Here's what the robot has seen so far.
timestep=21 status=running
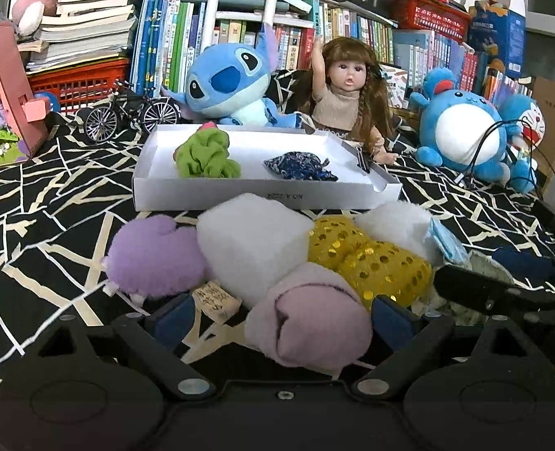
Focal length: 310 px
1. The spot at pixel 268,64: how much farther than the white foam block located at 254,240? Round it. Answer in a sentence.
It's 30 cm deeper.
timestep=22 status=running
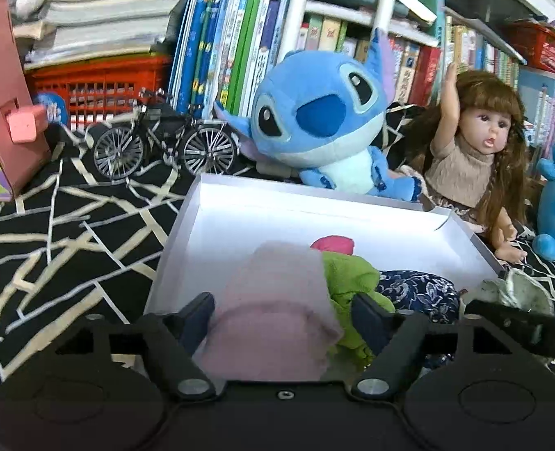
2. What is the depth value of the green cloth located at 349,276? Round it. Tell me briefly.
Depth: 18 cm.
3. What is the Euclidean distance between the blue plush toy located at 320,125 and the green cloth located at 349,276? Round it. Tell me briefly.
Around 16 cm.
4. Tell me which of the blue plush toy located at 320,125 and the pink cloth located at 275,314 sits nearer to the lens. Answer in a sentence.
The pink cloth is closer to the camera.
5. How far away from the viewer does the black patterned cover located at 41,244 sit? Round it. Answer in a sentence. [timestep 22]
It's about 20 cm away.
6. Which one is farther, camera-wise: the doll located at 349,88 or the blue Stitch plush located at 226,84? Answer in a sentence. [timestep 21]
That's the doll.
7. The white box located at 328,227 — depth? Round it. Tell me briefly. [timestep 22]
Estimated at 30 cm.
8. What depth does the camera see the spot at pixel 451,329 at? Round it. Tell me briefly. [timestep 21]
Approximately 8 cm.
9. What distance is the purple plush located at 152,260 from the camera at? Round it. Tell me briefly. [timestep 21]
18 cm from the camera.
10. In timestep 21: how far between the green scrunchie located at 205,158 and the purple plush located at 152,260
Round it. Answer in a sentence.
I get 15 cm.
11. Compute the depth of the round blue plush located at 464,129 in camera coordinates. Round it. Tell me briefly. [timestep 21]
51 cm or so.
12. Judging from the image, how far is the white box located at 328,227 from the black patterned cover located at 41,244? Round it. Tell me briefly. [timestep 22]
Around 27 cm.
